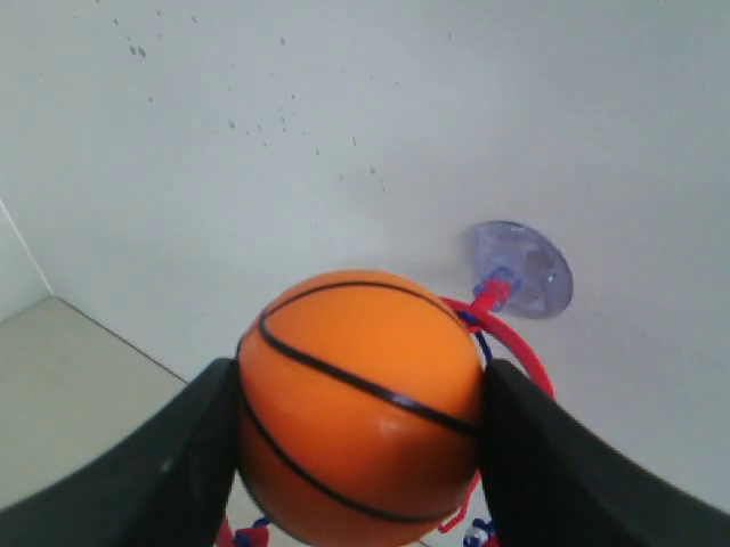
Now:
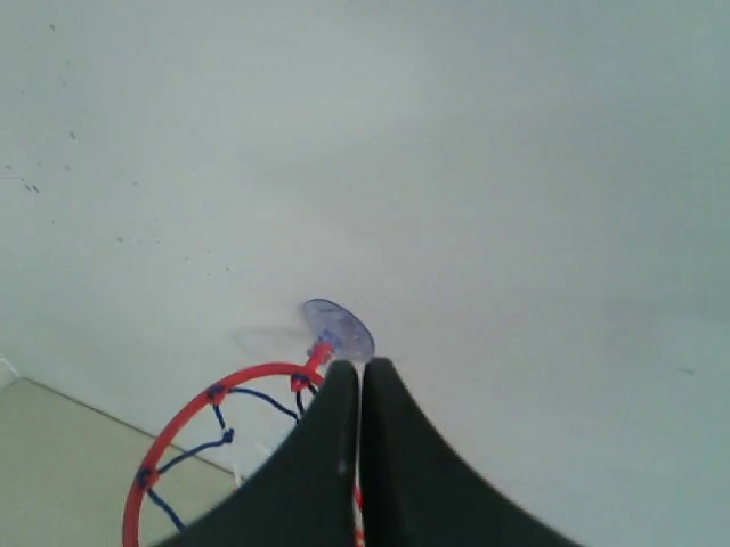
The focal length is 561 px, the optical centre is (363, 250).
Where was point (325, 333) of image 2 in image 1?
[501, 269]
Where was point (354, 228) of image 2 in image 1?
[628, 106]
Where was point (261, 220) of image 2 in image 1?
[461, 94]
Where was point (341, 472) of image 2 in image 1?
on the gripper
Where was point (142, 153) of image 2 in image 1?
out of view
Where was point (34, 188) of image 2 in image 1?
[140, 51]
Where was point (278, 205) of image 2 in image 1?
[503, 69]
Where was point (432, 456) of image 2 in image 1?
on the gripper
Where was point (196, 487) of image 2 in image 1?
hidden
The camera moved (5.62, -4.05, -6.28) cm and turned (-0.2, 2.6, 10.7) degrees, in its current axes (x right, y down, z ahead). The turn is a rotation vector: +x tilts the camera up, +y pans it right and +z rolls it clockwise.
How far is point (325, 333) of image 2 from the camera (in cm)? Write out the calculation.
Same point in image 1: (501, 269)
Lens distortion: small
Without the rotation = (501, 269) rotated by (0.2, -2.6, -10.7) degrees = (475, 244)
Parallax in x = 475 - 325 = 150 px
Pixels from centre = 475 - 363 = 112 px
Depth = (focal length × move right - pixels from centre × move ahead) / parallax = (561 × 5.62 - 112 × (-6.28)) / 150 = (3152.82 - (-703.36)) / 150 = 3856.18 / 150 = 25.7 cm
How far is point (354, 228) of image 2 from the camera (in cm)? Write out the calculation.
Same point in image 1: (628, 106)
Lens distortion: small
Without the rotation = (628, 106) rotated by (0.2, -2.6, -10.7) degrees = (567, 63)
Parallax in x = 567 - 354 = 213 px
Pixels from centre = 567 - 363 = 204 px
Depth = (focal length × move right - pixels from centre × move ahead) / parallax = (561 × 5.62 - 204 × (-6.28)) / 213 = (3152.82 - (-1281.12)) / 213 = 4433.94 / 213 = 20.8 cm
